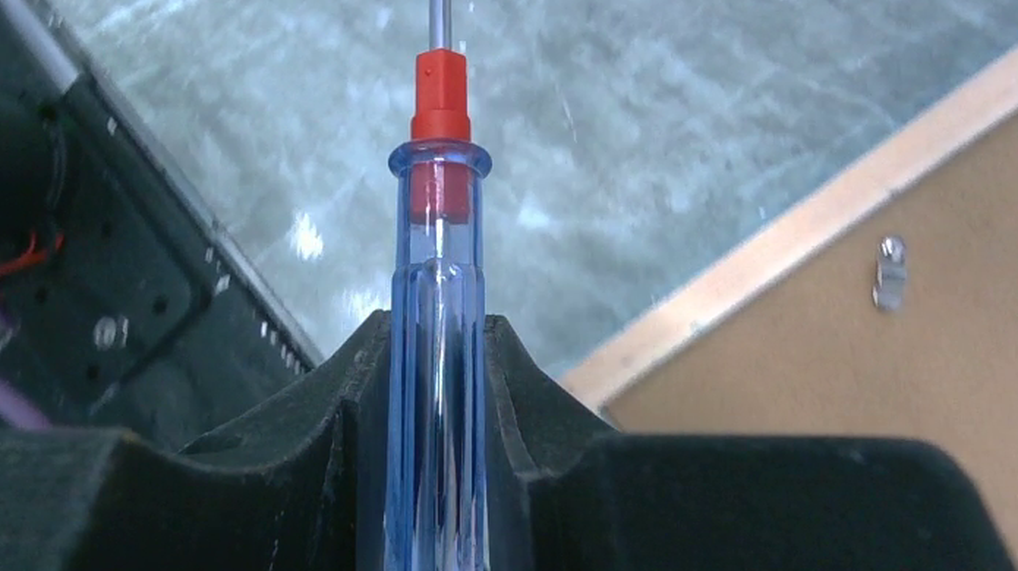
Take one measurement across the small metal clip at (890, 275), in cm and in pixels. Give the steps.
Real span ≈ 2.4 cm
Opposite edges: (886, 311), (896, 236)
Apparent span = √((896 - 886)² + (311 - 236)²) = 76 px
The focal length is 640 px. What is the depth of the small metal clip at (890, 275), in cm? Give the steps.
Depth = focal length × real span / apparent span = 640 × 2.4 / 76 = 20.2 cm
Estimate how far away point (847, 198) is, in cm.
18.7
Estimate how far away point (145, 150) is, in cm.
26.4
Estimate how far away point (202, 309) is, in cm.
24.9
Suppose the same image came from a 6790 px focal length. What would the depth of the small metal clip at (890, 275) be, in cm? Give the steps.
Depth = focal length × real span / apparent span = 6790 × 2.4 / 76 = 214.4 cm
